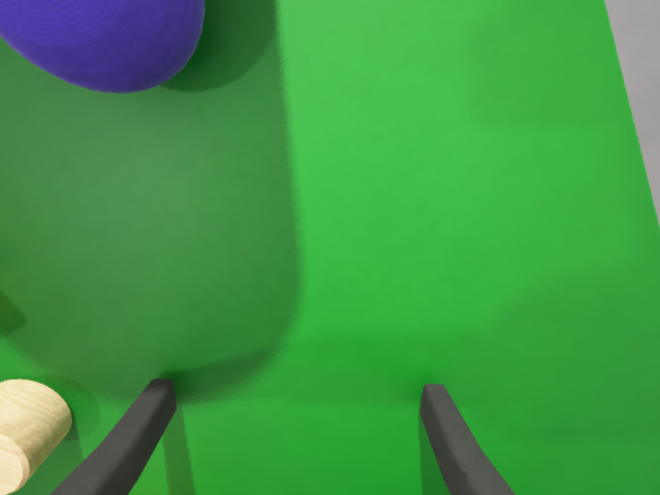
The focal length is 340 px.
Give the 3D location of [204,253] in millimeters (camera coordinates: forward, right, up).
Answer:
(113, -41, -2)

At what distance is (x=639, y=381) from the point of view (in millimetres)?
133

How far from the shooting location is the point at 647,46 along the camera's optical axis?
2.754 ft

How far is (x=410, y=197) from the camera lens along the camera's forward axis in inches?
4.26

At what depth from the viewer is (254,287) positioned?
11.7 centimetres

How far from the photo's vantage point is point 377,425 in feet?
0.45

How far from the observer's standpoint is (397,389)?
0.432 feet

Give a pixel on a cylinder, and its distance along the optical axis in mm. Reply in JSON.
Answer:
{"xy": [28, 429], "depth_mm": 114}

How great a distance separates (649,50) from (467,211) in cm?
114.3

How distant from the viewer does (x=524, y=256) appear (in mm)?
115

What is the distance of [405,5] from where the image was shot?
9.2 centimetres

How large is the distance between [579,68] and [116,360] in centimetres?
17.7

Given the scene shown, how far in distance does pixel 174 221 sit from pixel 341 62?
0.228ft

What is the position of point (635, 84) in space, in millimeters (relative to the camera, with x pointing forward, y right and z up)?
(865, 772, 413)
